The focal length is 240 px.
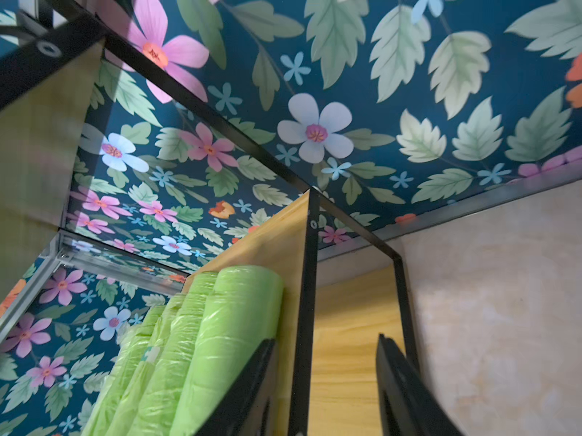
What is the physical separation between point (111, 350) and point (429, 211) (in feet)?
3.103

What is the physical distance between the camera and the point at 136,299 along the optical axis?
0.869 meters

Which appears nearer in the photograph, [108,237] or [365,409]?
[365,409]

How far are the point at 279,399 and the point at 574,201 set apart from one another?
0.297 m

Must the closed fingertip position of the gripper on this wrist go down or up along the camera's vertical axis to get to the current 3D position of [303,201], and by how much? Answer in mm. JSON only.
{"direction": "up", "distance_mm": 63}

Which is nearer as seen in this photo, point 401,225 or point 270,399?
point 270,399

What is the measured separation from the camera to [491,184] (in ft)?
0.881

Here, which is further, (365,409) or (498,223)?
(365,409)

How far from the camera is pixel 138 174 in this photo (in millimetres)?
417

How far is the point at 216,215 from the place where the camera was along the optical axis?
1.574 ft

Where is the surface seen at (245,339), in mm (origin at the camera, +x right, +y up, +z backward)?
(-25, -65, -146)

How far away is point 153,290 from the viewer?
892mm

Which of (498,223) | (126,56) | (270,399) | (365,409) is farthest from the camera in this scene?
(365,409)

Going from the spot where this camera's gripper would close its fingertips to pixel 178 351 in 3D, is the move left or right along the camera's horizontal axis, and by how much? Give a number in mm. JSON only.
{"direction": "left", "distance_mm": 87}

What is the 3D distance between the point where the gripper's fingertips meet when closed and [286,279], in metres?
0.089

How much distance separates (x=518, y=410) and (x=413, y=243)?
177 millimetres

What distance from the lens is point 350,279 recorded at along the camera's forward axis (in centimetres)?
36.3

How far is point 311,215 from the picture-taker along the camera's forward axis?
20.1cm

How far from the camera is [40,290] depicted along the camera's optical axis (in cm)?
74.6

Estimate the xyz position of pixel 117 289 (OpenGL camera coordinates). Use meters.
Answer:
(-0.540, -0.208, -0.845)

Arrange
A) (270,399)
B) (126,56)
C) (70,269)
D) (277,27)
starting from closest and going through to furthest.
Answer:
1. (270,399)
2. (126,56)
3. (277,27)
4. (70,269)

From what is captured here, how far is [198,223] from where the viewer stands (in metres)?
0.519

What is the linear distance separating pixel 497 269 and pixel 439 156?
12.6 centimetres

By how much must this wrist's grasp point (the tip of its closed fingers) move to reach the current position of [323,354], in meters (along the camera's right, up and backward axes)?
(0.035, -0.126, -0.242)

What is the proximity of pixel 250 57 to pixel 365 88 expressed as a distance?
109 millimetres

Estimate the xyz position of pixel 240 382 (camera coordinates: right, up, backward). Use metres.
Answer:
(-0.015, -0.047, -0.078)

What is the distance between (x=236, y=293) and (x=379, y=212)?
268mm
